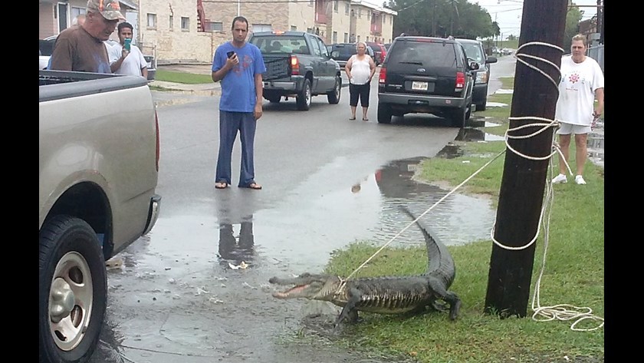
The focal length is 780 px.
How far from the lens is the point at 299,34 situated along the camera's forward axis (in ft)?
67.4

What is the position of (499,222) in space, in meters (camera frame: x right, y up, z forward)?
(1.08, -0.25, 4.78)

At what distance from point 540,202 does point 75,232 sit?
8.70 feet

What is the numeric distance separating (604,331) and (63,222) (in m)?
3.06

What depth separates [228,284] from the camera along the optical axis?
571 centimetres

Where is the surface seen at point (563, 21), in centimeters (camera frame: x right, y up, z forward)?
(137, 91, 446)

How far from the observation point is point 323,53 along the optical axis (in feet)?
70.9

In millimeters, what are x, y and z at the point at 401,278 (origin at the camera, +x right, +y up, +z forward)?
(497, -605, 4918)

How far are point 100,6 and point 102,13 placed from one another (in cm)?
6

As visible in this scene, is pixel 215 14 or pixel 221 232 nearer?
pixel 221 232

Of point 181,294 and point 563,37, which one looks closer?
point 563,37

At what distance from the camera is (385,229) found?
7.54 metres

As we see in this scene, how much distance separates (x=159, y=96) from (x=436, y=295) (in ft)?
65.1

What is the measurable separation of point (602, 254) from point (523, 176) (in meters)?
2.02

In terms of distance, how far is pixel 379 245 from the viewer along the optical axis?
6.85 metres

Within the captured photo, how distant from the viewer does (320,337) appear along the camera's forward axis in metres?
4.68

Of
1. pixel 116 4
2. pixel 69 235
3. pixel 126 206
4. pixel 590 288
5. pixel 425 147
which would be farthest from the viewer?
pixel 425 147

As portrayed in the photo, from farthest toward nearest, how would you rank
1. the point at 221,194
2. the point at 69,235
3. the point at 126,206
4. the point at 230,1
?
the point at 230,1, the point at 221,194, the point at 126,206, the point at 69,235

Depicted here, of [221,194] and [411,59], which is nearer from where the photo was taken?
[221,194]

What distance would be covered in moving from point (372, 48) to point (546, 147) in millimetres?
48056

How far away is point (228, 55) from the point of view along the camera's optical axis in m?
8.90

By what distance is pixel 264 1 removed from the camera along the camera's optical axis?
182 feet

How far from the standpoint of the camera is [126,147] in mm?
4496
